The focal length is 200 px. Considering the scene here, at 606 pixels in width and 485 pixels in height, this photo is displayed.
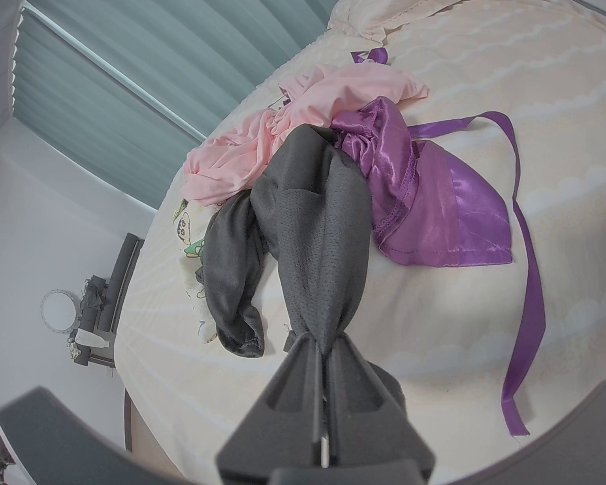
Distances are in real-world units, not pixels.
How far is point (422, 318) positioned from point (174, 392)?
40.9cm

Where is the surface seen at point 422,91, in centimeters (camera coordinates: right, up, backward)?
(13.3, 16.8, -17.1)

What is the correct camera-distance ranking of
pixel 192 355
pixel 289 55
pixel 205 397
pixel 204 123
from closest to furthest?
pixel 205 397 → pixel 192 355 → pixel 289 55 → pixel 204 123

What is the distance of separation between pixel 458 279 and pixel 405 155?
0.335 ft

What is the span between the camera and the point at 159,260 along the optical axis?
670mm

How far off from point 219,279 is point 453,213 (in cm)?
21.9

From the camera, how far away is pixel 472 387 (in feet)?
0.258

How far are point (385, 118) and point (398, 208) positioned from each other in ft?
0.261

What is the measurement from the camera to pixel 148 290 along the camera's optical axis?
24.86 inches

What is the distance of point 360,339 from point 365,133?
0.561ft

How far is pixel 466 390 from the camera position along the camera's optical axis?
0.262ft

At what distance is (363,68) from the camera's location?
0.196 meters

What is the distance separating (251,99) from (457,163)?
98.9 cm

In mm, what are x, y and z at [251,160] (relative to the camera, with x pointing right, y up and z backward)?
(-62, 97, -230)

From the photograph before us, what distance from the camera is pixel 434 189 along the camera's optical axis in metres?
0.125

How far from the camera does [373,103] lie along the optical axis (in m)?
0.166

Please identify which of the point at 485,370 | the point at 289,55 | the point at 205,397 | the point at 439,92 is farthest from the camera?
the point at 289,55

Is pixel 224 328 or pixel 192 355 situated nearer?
pixel 224 328

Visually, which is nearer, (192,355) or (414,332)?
(414,332)

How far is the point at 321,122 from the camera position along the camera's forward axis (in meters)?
0.185

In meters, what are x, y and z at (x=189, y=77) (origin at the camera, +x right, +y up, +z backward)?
(-0.839, 1.148, -1.090)

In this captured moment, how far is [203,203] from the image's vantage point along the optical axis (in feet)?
0.793

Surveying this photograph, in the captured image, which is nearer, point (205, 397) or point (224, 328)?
point (224, 328)
